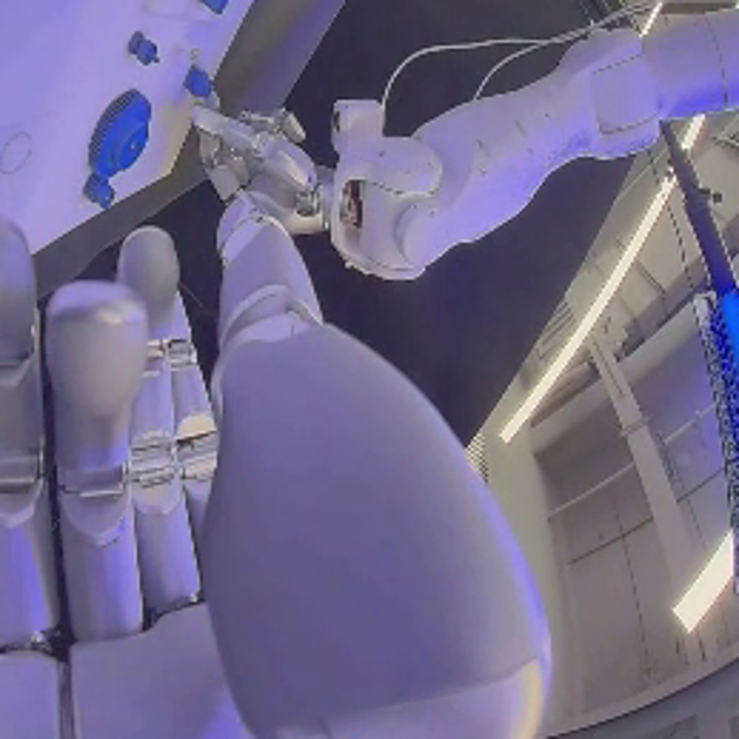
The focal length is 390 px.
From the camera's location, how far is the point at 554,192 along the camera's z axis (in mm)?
1172

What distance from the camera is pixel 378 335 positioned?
3.947 feet

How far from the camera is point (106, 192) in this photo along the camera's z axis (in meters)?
0.24

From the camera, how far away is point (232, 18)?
0.28 meters

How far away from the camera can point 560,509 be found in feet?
8.34

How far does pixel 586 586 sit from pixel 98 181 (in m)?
3.06

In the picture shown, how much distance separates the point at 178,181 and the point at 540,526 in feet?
8.58

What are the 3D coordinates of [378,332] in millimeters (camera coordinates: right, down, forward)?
(28, -92, 1202)

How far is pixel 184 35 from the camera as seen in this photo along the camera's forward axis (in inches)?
9.03

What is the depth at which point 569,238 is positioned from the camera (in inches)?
49.08

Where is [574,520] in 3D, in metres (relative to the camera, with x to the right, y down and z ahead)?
(1.500, 0.836, 2.542)

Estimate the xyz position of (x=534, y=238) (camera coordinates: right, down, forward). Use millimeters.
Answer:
(552, -333, 1202)

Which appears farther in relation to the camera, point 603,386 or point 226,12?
point 603,386

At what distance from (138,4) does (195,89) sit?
0.13m

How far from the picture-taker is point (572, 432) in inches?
104.01

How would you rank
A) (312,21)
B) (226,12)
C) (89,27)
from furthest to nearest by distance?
(312,21) > (226,12) > (89,27)

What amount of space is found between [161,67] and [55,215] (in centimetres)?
12.4

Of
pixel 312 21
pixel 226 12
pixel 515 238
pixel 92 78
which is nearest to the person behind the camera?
pixel 92 78

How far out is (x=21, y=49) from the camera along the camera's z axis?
0.304 feet

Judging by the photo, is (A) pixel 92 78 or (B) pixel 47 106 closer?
(B) pixel 47 106

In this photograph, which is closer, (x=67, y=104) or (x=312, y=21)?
(x=67, y=104)

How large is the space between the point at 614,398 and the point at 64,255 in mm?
2816

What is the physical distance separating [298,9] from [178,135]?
227 mm
